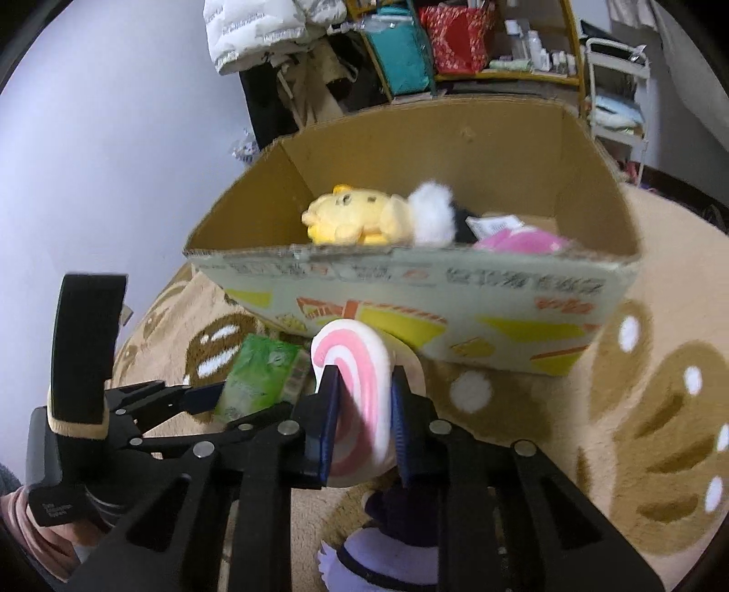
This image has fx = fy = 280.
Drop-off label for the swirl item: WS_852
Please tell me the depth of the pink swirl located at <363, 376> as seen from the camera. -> 11.2 cm
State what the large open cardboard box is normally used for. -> It is normally used for storing or carrying things.
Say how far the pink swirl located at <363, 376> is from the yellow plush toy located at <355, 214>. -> 12.5 cm
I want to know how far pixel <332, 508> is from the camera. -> 14.4 cm
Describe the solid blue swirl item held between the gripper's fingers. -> The swirl item between the gripper's fingers is pink and white, not solid blue.
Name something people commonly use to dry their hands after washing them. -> A towel
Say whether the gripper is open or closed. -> Partly open, around an item
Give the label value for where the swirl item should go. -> The swirl item should go to WS_852.
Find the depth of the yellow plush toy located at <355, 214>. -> 19.5 cm
